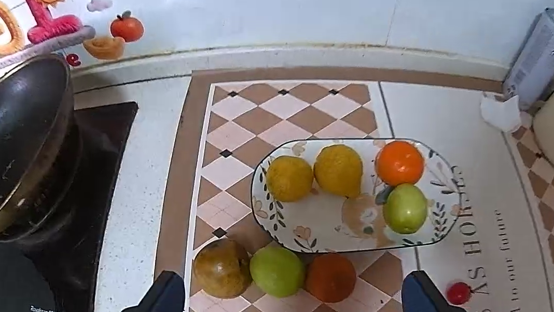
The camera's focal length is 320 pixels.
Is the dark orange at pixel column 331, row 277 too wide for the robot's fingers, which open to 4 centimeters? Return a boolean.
true
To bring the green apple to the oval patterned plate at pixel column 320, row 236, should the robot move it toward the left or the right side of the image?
left
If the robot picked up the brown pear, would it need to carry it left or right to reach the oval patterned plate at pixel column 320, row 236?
right
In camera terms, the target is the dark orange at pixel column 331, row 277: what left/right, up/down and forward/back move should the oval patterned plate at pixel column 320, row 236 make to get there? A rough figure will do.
right by 1 centimeter, down by 3 centimeters, back by 6 centimeters
